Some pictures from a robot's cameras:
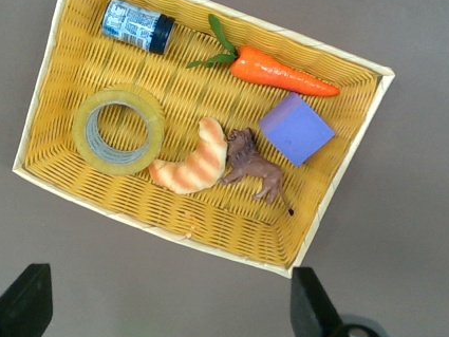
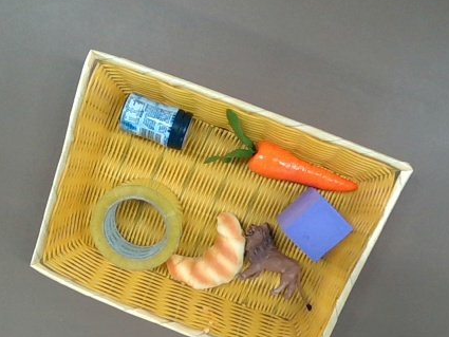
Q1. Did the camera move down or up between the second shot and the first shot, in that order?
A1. Down.

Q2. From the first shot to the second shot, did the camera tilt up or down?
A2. Up.

